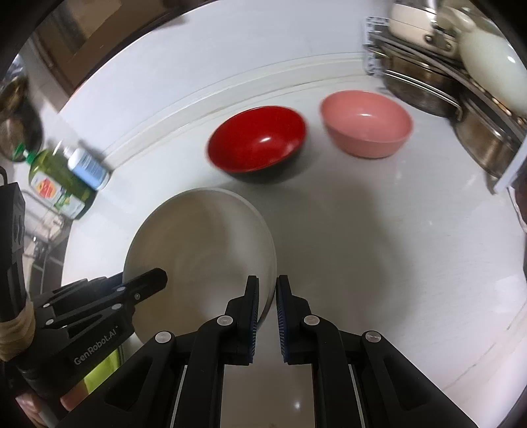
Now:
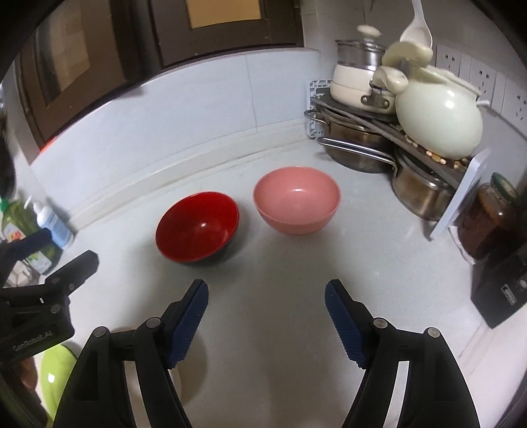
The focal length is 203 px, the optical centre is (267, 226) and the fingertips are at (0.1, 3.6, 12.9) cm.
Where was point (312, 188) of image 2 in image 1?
[381, 114]
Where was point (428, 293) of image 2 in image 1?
[489, 250]
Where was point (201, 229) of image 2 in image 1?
[260, 141]
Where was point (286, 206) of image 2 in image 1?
[353, 129]
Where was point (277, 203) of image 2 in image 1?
[344, 125]
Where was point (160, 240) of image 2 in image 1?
[212, 151]
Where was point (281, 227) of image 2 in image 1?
[351, 146]
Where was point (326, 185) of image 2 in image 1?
[396, 113]
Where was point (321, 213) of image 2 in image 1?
[392, 138]
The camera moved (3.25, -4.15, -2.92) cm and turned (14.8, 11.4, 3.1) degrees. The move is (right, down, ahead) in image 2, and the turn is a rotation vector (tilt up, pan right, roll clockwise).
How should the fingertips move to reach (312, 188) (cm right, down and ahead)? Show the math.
Match in image 1: (381, 114)
Lens distortion: too large to triangulate
Estimated depth ≈ 32.6 cm
Right of the camera ≈ 7.4 cm
Down from the camera ≈ -6.3 cm
From the fingertips = (right, down, depth) - fingertips = (7.4, -6.3, 32.6) - (0.1, 3.6, 12.9) = (7.3, -9.9, 19.7) cm
If I closed now, would that point be between the fingertips? no
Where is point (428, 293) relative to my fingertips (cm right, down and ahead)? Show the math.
Match in image 1: (489, 250)
Lens distortion: too large to triangulate
Estimated depth ≈ 20.7 cm
Right of the camera ≈ 22.7 cm
Down from the camera ≈ 9.5 cm
From the fingertips = (right, down, depth) - fingertips = (22.7, 9.5, 20.7) - (0.1, 3.6, 12.9) = (22.6, 5.9, 7.8) cm
If I closed now, would that point be between the fingertips? no
